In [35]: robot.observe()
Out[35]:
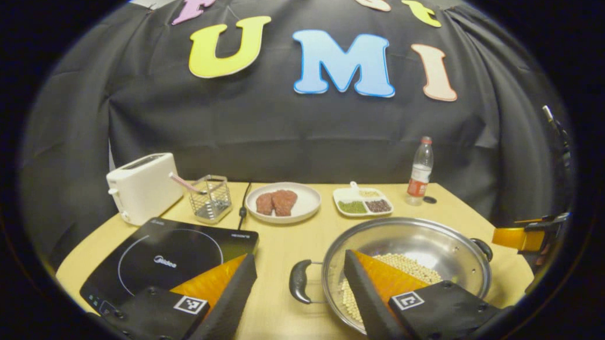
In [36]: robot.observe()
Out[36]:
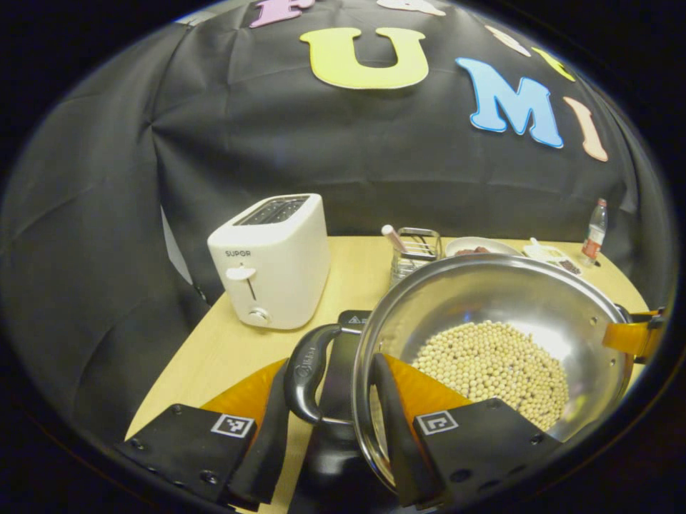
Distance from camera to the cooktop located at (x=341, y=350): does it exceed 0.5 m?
No

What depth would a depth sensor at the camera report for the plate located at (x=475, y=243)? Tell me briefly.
The depth of the plate located at (x=475, y=243) is 0.525 m.

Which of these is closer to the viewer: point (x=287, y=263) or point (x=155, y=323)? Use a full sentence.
Measured from the camera, the closer of point (x=287, y=263) and point (x=155, y=323) is point (x=287, y=263).

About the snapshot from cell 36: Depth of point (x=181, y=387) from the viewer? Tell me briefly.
Along the camera's viewing axis, point (x=181, y=387) is 0.218 m out.

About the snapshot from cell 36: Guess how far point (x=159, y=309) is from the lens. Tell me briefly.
The distance between the lens and point (x=159, y=309) is 0.492 m.

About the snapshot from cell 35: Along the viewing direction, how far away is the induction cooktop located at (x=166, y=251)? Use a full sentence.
Along the camera's viewing axis, the induction cooktop located at (x=166, y=251) is 0.240 m out.

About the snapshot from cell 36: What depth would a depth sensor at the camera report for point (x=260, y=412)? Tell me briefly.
In camera coordinates, point (x=260, y=412) has a depth of 0.070 m.

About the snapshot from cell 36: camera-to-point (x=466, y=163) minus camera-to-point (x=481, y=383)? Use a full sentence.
The difference in camera distance, point (x=466, y=163) minus point (x=481, y=383), is 0.356 m.

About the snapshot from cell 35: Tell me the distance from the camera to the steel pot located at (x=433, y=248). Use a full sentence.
The steel pot located at (x=433, y=248) has a depth from the camera of 0.258 m.

